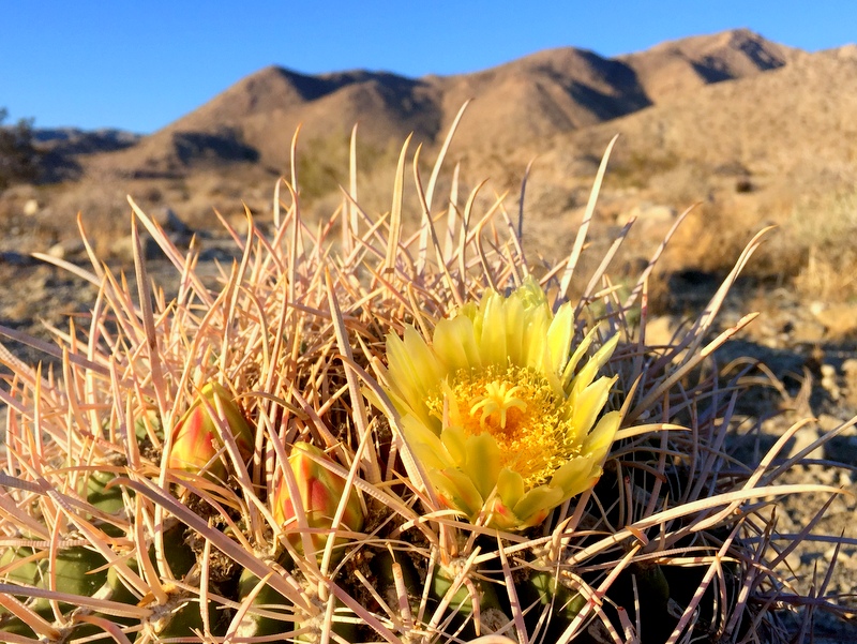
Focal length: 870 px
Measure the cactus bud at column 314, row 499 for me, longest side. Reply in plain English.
About 0.025 metres, I think.

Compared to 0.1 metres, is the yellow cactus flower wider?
No

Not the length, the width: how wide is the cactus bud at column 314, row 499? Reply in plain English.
0.018 metres, roughly.

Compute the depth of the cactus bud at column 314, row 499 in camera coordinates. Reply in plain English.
I'd say 0.190 metres.

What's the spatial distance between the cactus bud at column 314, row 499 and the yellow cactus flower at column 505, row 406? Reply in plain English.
I get 0.047 metres.

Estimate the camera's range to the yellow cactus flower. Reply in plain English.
Looks like 0.183 metres.

